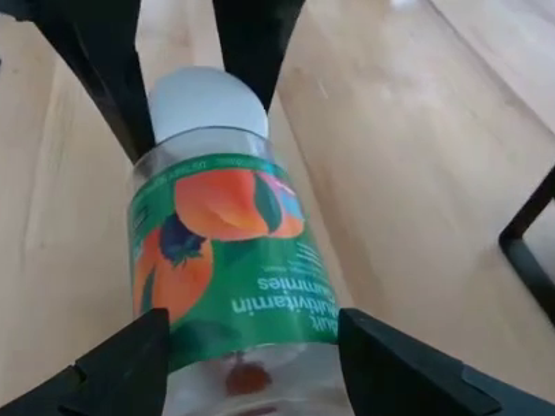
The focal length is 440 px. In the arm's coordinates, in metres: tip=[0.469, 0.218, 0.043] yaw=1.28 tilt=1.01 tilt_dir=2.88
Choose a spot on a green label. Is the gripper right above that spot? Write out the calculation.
Green label: pixel (227, 264)
Going straight down, the gripper lands at: (259, 325)
Gap right in the image ≈ -0.007 m
Gap up in the image ≈ 0.013 m
Image right, in the arm's axes = (cos(yaw), sin(yaw)) = (cos(1.28), sin(1.28)) = (0.287, 0.958)
Image up, in the arm's axes = (-sin(yaw), cos(yaw)) = (-0.958, 0.287)
Move = gap right × image right + gap up × image up = -0.007 × (0.287, 0.958) + 0.013 × (-0.958, 0.287) = (-0.014, -0.003) m
New position = tip + move = (0.469, 0.218) + (-0.014, -0.003) = (0.455, 0.215) m
Distance to move = √((-0.014)² + (-0.003)²) = 0.014 m
Lined up (within 0.02 m)? 0.014 < 0.02, so yes
